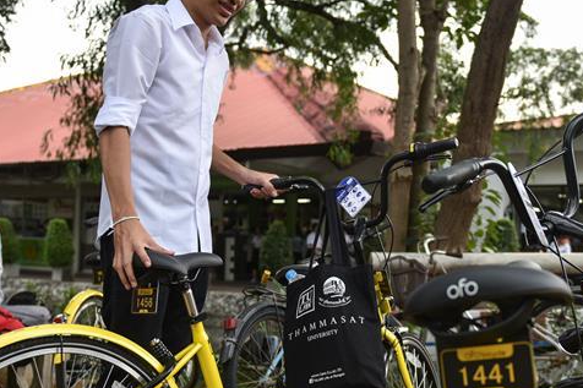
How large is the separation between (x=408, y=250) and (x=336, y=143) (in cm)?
724

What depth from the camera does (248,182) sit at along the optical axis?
288cm

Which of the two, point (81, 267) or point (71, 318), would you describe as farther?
point (81, 267)

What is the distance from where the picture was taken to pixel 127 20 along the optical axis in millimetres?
2497

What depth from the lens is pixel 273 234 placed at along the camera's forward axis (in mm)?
16627

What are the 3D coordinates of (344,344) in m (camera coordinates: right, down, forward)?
(0.15, 0.44, 2.30)

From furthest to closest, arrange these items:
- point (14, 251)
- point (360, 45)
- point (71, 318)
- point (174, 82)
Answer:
point (14, 251) → point (360, 45) → point (71, 318) → point (174, 82)

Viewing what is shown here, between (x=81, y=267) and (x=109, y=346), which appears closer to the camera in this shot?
(x=109, y=346)

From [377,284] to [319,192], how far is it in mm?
466

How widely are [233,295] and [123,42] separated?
425cm

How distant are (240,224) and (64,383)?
16.9m

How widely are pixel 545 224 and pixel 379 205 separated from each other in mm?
899

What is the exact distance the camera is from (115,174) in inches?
93.3

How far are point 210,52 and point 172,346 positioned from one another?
978 mm

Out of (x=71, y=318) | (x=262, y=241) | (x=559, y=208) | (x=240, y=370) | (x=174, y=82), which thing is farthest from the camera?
(x=262, y=241)

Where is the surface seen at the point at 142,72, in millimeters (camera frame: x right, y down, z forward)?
(-439, -358, 2472)

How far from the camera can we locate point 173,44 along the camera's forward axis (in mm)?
2556

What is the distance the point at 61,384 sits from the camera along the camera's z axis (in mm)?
2286

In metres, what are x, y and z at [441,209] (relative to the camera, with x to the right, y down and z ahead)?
(0.97, 0.10, 5.12)

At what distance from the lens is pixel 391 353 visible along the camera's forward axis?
3035 millimetres

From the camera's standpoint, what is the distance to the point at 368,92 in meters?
16.3

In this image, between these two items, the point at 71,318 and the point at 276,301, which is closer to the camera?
the point at 276,301

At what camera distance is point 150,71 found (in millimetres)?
2505
